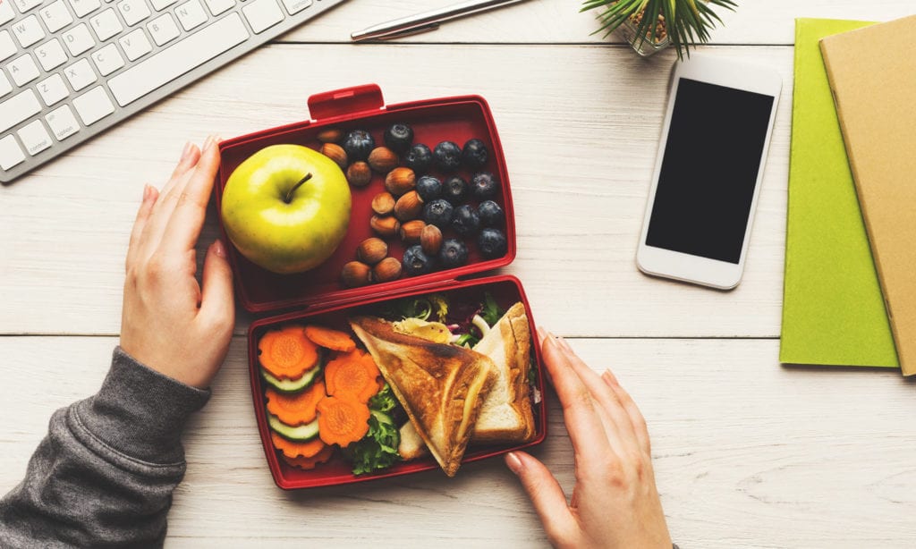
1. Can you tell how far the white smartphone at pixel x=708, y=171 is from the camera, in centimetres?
51.7 centimetres
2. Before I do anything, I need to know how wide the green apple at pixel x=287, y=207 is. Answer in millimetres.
71 millimetres
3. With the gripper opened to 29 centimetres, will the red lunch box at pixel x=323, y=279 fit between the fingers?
Yes
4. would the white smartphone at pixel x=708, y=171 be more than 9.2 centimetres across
No
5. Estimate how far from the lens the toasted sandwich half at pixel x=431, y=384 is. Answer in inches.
19.1 inches
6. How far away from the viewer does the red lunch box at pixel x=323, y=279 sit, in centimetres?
50.5 centimetres
